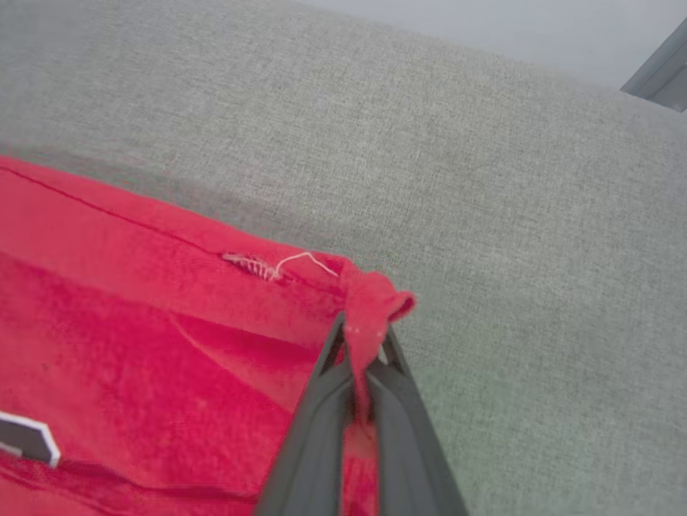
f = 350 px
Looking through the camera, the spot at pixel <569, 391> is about 15.8 cm away.
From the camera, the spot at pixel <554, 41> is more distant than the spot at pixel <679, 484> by 19.3 cm.
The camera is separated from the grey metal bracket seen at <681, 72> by 33.4 cm.
